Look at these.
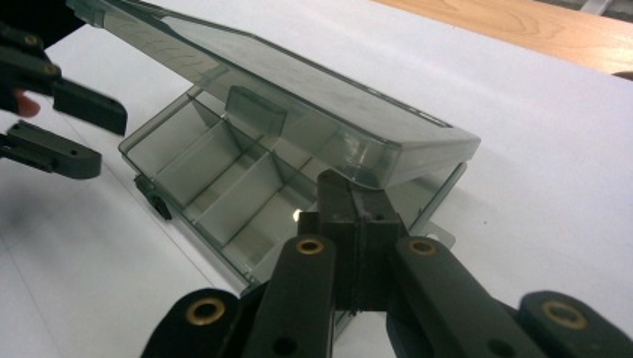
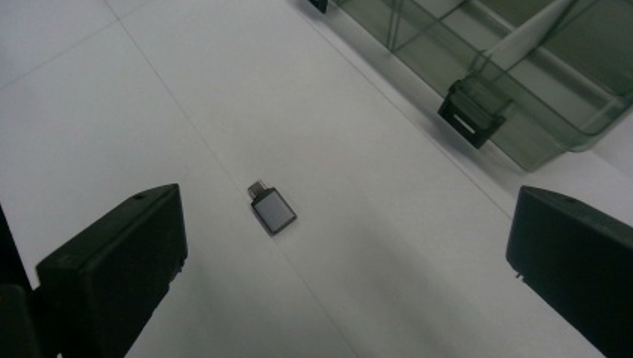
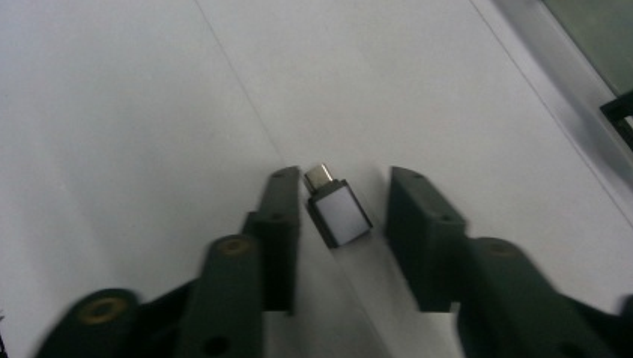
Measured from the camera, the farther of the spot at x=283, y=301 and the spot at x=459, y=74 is the spot at x=459, y=74.
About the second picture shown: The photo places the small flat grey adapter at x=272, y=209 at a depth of 6 in.
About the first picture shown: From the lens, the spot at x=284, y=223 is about 9 in away.
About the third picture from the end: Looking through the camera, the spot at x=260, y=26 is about 14 in away.
